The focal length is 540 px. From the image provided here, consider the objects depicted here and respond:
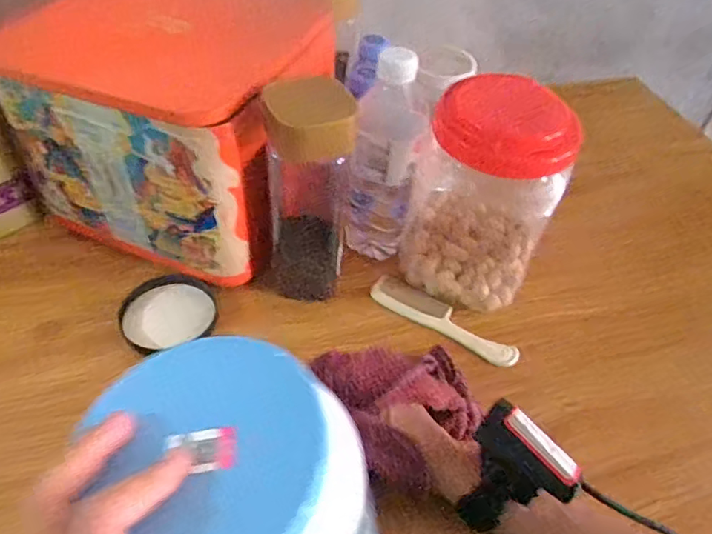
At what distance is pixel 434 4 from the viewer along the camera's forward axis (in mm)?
695

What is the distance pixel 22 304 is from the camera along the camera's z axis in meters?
0.494

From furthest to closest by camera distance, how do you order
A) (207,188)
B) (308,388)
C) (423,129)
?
(423,129) → (207,188) → (308,388)

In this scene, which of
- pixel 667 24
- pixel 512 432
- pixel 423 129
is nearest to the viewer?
pixel 512 432

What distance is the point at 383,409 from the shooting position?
369mm

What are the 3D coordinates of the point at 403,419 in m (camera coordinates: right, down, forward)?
(0.033, 0.106, 0.371)

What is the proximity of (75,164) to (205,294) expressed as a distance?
0.159 m

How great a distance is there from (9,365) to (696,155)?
82.1 cm

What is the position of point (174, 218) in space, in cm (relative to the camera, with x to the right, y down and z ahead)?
(-15.6, -4.1, 45.9)

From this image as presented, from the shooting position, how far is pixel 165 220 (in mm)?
465

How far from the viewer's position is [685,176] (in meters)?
0.702

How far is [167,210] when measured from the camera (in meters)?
0.454

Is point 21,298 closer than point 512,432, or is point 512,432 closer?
point 512,432

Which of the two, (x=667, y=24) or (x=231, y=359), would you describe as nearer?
(x=231, y=359)

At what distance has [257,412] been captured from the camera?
0.258 meters

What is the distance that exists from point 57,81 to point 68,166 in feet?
0.317

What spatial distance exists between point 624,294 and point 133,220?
66.5 centimetres

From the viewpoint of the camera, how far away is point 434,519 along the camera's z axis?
38.6 centimetres

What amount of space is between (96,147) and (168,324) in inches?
6.50

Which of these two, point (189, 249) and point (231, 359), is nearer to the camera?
point (231, 359)

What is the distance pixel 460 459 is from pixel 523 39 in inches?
24.07

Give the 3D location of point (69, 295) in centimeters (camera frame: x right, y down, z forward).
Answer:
(-26.8, 2.6, 50.0)

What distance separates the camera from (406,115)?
1.492ft
